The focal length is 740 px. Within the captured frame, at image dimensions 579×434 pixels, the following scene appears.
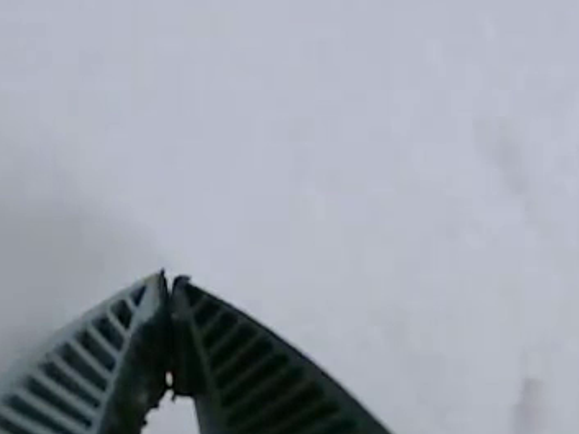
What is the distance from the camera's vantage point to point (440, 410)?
16.3 centimetres

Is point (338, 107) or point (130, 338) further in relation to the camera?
point (338, 107)

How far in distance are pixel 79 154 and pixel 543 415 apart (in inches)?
4.35

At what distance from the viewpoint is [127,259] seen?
0.479 ft

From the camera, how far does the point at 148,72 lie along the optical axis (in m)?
0.146

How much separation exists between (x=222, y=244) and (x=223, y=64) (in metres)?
0.037

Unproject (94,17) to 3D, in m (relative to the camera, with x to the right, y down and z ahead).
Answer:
(-0.039, -0.040, 0.143)

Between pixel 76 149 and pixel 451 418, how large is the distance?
9.5 centimetres

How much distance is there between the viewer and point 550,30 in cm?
17.2

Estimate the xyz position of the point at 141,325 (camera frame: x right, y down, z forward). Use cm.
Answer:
(-2.3, 1.7, 11.4)

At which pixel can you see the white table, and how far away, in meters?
(259,22), 0.152 meters

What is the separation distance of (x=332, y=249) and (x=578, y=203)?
55 millimetres

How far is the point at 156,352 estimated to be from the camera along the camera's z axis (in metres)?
0.120

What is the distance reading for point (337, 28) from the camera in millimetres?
157

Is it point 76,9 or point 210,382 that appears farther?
point 76,9

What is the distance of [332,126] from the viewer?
0.512 ft

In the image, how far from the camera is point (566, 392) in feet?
0.557
